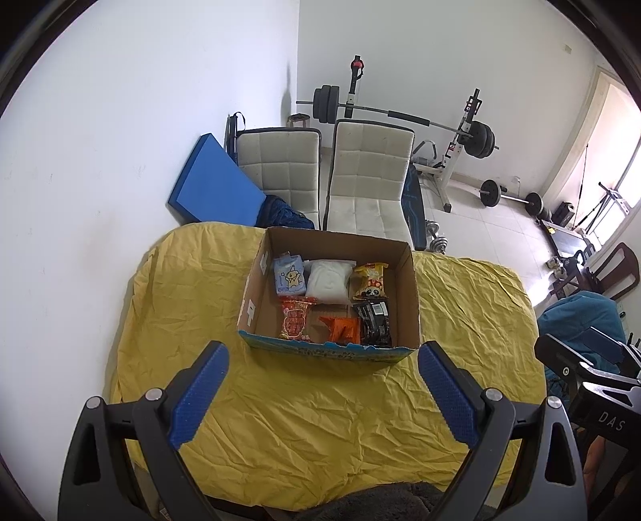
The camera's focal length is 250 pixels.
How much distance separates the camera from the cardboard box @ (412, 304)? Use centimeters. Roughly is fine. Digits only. 47
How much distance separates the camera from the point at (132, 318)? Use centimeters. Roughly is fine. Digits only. 46
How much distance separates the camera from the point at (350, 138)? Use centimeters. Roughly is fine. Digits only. 102
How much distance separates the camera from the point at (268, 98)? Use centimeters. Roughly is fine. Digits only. 119
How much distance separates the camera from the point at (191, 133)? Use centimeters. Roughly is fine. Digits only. 62
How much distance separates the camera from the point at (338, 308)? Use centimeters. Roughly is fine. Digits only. 55
